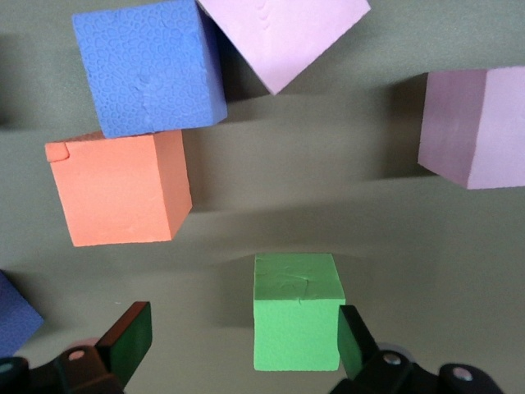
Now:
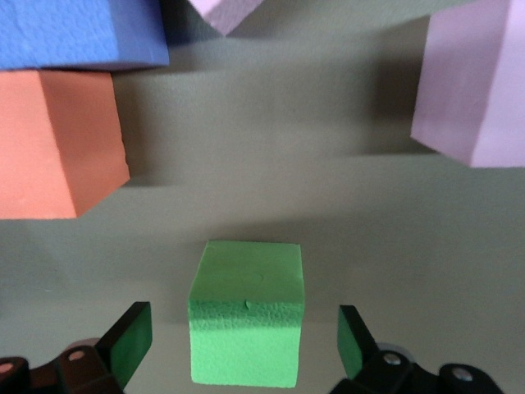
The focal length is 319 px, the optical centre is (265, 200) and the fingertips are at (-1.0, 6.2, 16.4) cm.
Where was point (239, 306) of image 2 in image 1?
[294, 304]
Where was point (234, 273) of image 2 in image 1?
[284, 279]
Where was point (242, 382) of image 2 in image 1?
[295, 367]
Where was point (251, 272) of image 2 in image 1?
[298, 276]
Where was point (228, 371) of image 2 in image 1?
[284, 359]
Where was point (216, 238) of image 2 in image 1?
[262, 251]
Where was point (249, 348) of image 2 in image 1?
[302, 338]
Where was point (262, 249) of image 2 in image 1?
[302, 259]
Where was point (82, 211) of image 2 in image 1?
[172, 235]
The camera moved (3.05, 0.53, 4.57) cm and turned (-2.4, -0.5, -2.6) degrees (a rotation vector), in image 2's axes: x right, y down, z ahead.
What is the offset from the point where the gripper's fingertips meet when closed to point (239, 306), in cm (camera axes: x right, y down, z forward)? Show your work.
In image 1: (294, 304)
Lens distortion: small
With the camera's turn undone = (294, 304) rotated by (2.4, 0.5, 2.6) degrees = (292, 291)
Shift in x = 292 - 239 = 53 px
Pixels from centre = 292 - 265 = 27 px
Depth = (focal length × move right - pixels from centre × move ahead) / shift = (319 × 3.05 - 27 × 4.57) / 53 = (972.95 - 123.39) / 53 = 849.56 / 53 = 16.0 cm
Right of the camera = (x - centre x) × depth / focal length = (239 - 265) × 16.0 / 319 = -1.3 cm
Down from the camera = (y - centre y) × depth / focal length = (306 - 200) × 16.0 / 319 = 5.3 cm
Offset = (right, down, depth) - fingertips = (-1.3, 5.3, 16.0) - (-1.0, 6.2, 16.4) = (-0.3, -0.9, -0.4) cm
Would the fingertips close on that exact spot? yes
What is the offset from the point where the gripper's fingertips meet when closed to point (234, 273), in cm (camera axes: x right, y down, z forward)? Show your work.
In image 1: (284, 279)
Lens distortion: small
With the camera's turn undone = (284, 279) rotated by (2.4, 0.5, 2.6) degrees = (283, 266)
Shift in x = 283 - 234 = 49 px
Pixels from centre = 283 - 265 = 18 px
Depth = (focal length × move right - pixels from centre × move ahead) / shift = (319 × 3.05 - 18 × 4.57) / 49 = (972.95 - 82.26) / 49 = 890.69 / 49 = 18.2 cm
Right of the camera = (x - centre x) × depth / focal length = (234 - 265) × 18.2 / 319 = -1.8 cm
Down from the camera = (y - centre y) × depth / focal length = (273 - 200) × 18.2 / 319 = 4.2 cm
Offset = (right, down, depth) - fingertips = (-1.8, 4.2, 18.2) - (-1.0, 6.2, 16.4) = (-0.8, -2.0, 1.8) cm
Would the fingertips close on that exact spot? no
